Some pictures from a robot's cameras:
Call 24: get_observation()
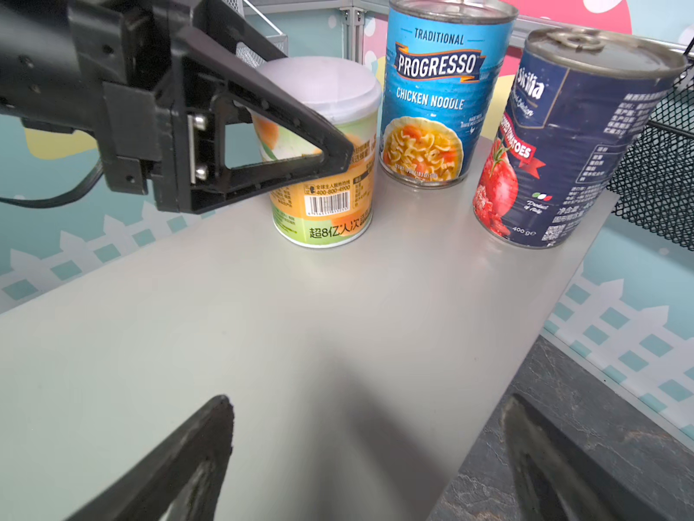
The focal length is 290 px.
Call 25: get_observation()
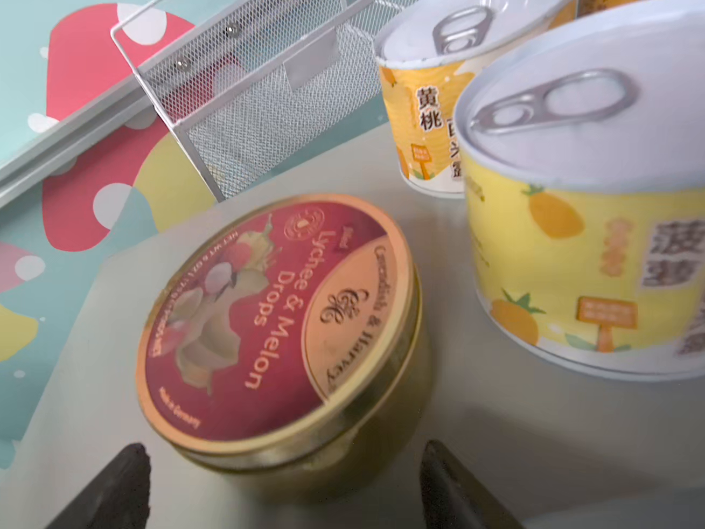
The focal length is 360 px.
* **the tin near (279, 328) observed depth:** 106 millimeters.
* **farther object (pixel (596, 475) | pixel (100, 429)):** Pixel (100, 429).
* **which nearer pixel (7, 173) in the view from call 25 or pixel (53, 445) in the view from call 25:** Pixel (53, 445) in the view from call 25.
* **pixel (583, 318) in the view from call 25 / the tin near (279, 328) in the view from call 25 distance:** 80 millimeters.
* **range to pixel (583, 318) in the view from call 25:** 106 millimeters.
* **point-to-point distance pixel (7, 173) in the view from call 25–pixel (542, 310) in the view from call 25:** 447 millimeters.
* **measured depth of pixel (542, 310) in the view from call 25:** 112 millimeters.
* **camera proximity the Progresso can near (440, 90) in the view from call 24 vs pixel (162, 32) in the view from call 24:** Pixel (162, 32) in the view from call 24.
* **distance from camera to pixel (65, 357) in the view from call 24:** 153 millimeters.
